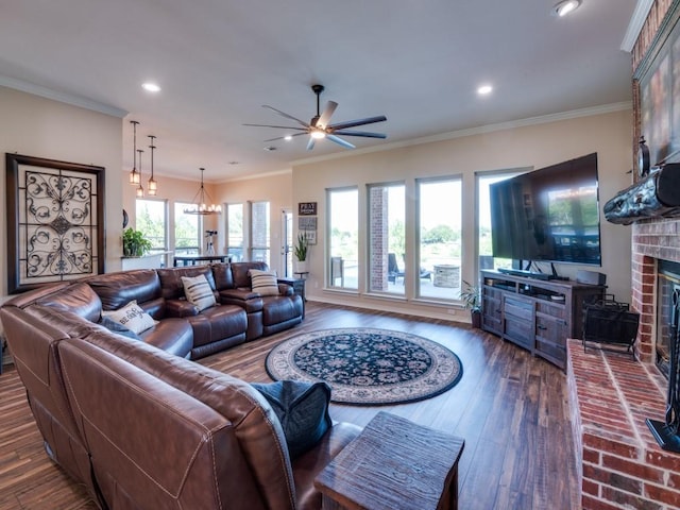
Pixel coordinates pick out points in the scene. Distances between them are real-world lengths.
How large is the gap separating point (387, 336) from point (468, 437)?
6.86 feet

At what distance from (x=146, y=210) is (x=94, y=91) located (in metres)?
4.86

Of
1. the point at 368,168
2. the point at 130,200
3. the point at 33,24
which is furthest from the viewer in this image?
the point at 130,200

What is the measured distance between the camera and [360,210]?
6184mm

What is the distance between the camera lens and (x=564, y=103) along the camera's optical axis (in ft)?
13.0

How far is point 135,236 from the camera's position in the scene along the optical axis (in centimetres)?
452

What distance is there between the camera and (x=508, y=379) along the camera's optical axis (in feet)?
10.1

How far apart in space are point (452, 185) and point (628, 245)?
241 cm

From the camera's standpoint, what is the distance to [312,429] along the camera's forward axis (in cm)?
124

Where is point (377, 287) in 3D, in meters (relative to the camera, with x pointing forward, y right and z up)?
(6.25, 0.73, -0.63)

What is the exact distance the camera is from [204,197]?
9250mm

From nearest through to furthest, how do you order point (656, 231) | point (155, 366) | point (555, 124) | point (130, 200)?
point (155, 366) → point (656, 231) → point (555, 124) → point (130, 200)

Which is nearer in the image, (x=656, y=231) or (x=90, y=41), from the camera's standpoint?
(x=656, y=231)

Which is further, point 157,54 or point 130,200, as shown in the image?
point 130,200

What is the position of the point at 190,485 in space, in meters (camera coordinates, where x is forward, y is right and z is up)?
(0.78, -0.36, -0.56)

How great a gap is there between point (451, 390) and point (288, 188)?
20.5 ft

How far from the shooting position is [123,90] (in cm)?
365

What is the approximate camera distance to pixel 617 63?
3061 mm

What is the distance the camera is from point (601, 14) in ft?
7.81

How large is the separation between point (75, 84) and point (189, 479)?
4433mm

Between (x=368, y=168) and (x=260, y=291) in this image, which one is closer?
(x=260, y=291)

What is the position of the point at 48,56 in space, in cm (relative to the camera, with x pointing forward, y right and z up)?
(299, -271, 184)

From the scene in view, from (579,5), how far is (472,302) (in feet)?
11.9
